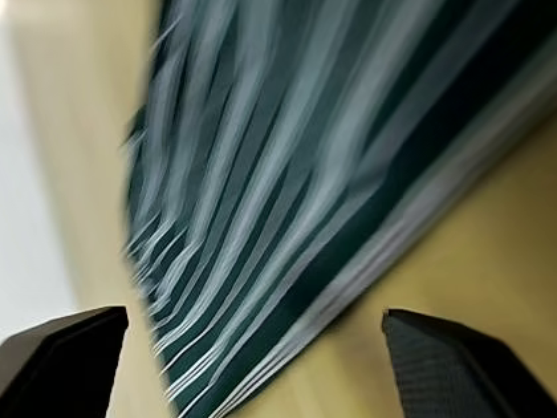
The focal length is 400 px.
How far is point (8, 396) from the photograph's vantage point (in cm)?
5.2

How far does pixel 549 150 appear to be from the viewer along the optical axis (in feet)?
0.367

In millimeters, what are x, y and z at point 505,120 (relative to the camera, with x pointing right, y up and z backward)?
(59, 22, -118)

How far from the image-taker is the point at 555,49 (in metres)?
0.110

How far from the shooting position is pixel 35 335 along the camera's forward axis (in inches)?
2.59

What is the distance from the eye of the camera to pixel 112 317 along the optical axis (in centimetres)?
8.4

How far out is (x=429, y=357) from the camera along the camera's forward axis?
3.03 inches

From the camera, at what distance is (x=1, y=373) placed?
55 millimetres

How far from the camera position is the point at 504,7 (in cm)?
11.8

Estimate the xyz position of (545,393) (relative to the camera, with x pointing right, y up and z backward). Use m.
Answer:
(0.039, -0.027, -0.060)

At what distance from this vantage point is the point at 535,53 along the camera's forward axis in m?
0.113
